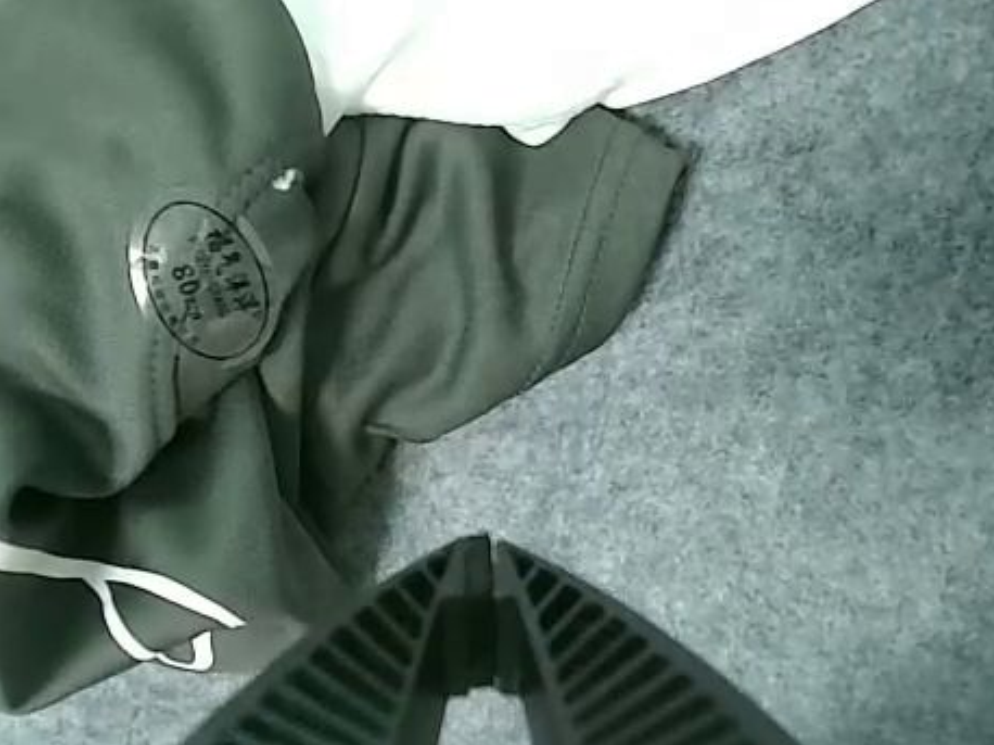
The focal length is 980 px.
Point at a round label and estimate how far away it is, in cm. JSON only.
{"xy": [196, 268], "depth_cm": 18.7}
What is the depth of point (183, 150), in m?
0.18
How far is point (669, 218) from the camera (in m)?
0.23
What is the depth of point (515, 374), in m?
0.22
